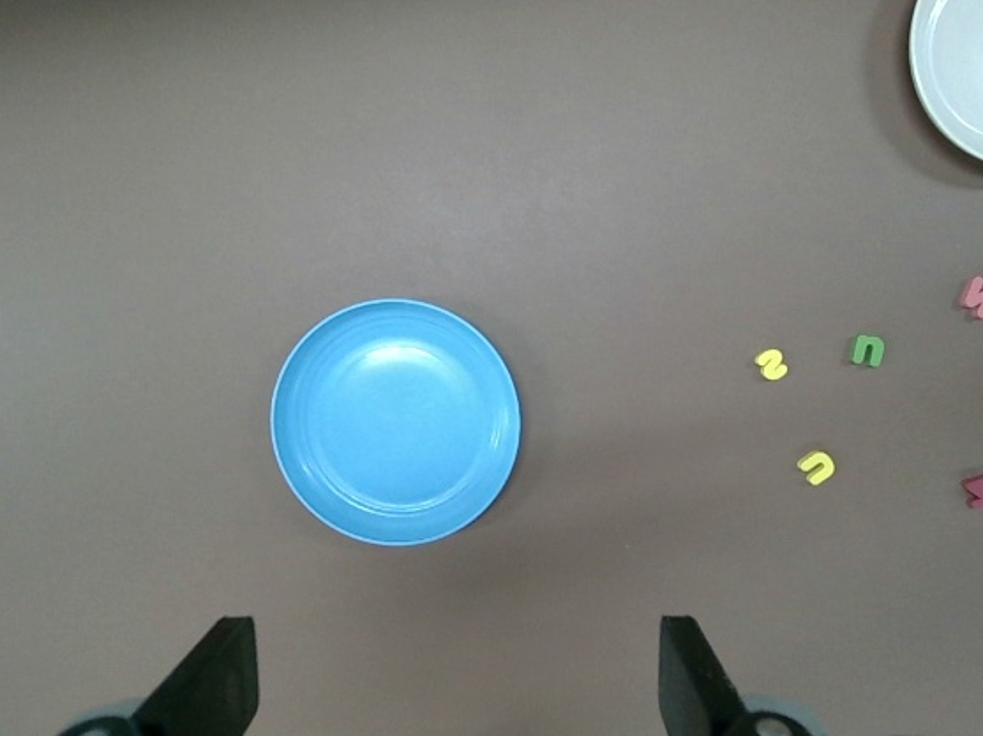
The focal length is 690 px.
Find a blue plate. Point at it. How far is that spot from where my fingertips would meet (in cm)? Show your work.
Where the fingertips would meet: pixel (460, 631), depth ~ 16.4 cm
Blue plate: pixel (394, 410), depth ~ 56.0 cm
Forward = object depth - fingertip depth = 56.0 - 16.4 = 39.6 cm
Right of the fingertips ~ -7.9 cm
Down from the fingertips ~ -3.2 cm
Total distance = sqrt(forward**2 + right**2 + down**2) = sqrt(39.6**2 + (-7.9)**2 + (-3.2)**2) = 40.5 cm
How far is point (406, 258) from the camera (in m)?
0.56
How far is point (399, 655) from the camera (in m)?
0.58
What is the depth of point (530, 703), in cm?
58.7
